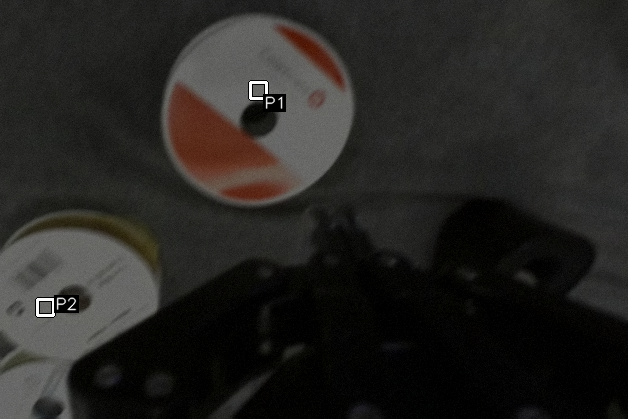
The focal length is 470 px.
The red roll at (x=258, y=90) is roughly 10 cm across.
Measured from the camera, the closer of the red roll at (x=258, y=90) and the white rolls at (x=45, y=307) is the red roll.
